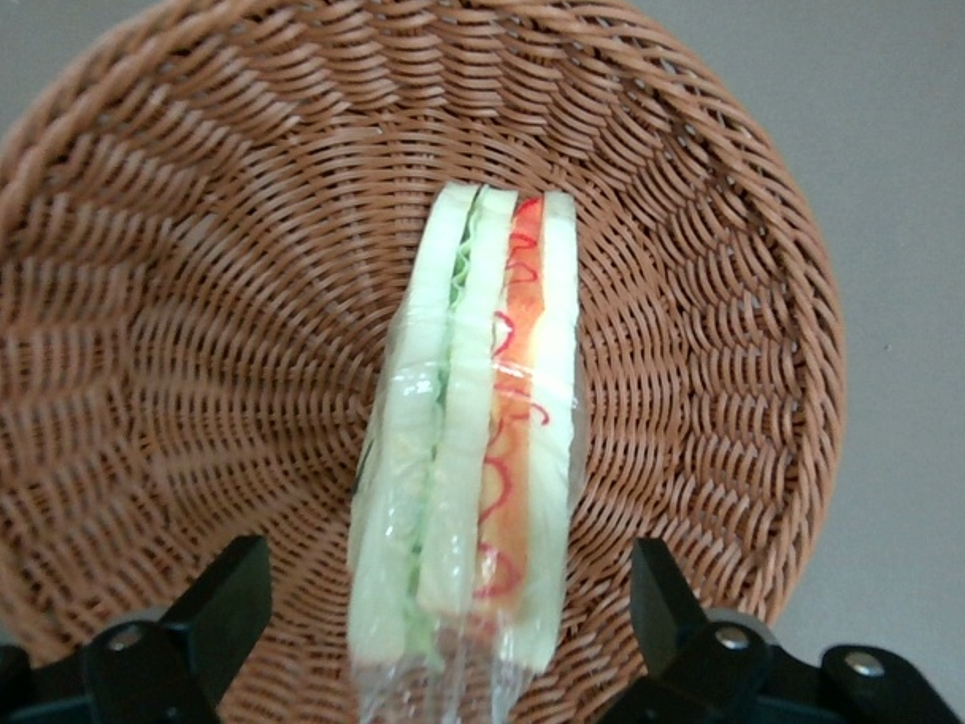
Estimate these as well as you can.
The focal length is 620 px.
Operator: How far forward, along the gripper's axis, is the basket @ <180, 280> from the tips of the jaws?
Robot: ~7.7cm
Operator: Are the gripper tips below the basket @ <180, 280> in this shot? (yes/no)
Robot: yes
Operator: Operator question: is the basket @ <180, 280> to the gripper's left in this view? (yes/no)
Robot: yes
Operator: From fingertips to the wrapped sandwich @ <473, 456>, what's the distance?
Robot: ~2.9cm
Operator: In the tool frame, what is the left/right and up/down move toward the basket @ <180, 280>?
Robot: 10.7cm left, then 6.7cm up
